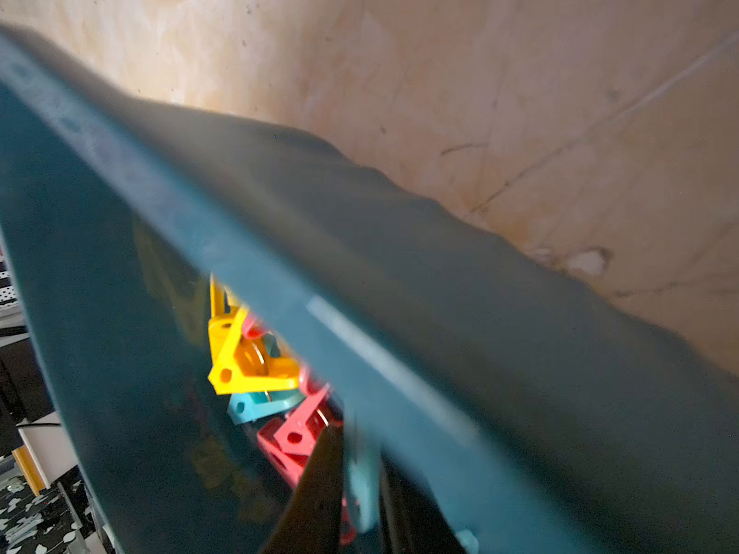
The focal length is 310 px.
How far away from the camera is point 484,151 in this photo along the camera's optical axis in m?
0.072

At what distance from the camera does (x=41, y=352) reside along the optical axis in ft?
0.311

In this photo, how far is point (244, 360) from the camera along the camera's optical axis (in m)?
0.106

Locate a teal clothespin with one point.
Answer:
(361, 479)

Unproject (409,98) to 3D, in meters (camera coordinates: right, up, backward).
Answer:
(0.010, 0.042, -0.078)

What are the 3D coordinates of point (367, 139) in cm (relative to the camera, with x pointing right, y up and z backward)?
(-0.1, 3.6, -8.7)

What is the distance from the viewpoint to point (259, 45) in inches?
3.85

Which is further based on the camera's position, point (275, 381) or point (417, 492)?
point (275, 381)

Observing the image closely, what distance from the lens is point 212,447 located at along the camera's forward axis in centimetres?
14.6

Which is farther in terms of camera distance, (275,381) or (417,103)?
(275,381)

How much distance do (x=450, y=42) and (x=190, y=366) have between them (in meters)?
0.157

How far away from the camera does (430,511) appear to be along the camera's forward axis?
0.206 ft

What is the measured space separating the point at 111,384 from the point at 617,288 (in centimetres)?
16.6

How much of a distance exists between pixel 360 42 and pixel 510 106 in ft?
0.138

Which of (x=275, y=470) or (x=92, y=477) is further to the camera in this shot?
(x=275, y=470)

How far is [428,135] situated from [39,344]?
0.430 ft

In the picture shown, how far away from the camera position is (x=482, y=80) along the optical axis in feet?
0.225

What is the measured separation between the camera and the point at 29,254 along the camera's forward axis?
0.079 m
